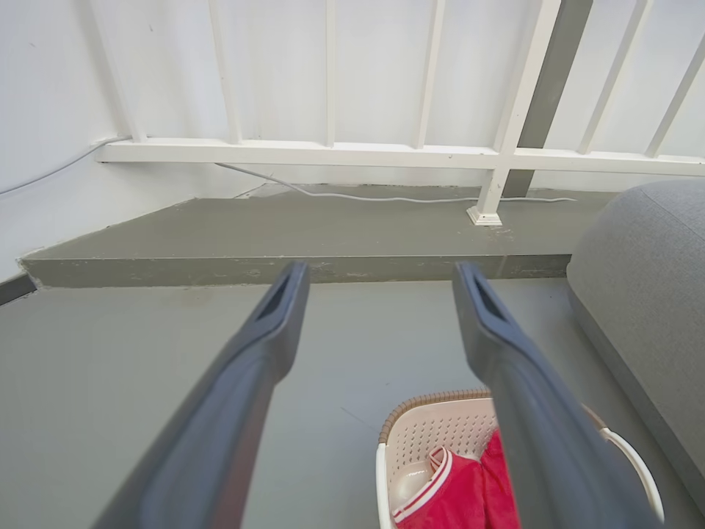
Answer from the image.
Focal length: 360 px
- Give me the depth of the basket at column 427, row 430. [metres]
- Depth: 0.483 m.
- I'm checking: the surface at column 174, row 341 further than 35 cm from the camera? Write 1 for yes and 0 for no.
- 1
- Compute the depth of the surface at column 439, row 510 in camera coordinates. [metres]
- Maybe 0.450 m.
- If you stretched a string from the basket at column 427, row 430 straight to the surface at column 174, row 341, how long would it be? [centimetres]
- Just about 48.1 cm.
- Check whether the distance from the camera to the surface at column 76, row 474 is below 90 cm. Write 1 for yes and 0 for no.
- 1
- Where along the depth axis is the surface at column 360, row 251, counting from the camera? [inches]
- Approximately 30.9 in.
